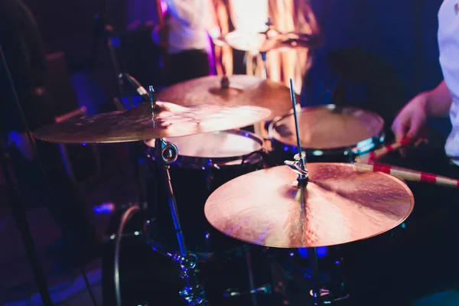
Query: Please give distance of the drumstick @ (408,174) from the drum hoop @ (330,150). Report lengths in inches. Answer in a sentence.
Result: The Euclidean distance from the drumstick @ (408,174) to the drum hoop @ (330,150) measures 14.2 inches.
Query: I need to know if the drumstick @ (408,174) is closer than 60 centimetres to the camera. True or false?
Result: False
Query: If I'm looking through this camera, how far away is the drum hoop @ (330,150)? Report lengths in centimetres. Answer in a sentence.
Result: The estimated depth of the drum hoop @ (330,150) from the camera is 159.5 centimetres.
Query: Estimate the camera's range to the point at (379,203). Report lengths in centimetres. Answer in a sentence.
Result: The point at (379,203) lies at roughly 121.4 centimetres from the camera.
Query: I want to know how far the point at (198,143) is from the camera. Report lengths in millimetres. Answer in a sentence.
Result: The z-distance from the camera to the point at (198,143) is 1705 millimetres.
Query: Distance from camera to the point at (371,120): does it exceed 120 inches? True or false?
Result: False
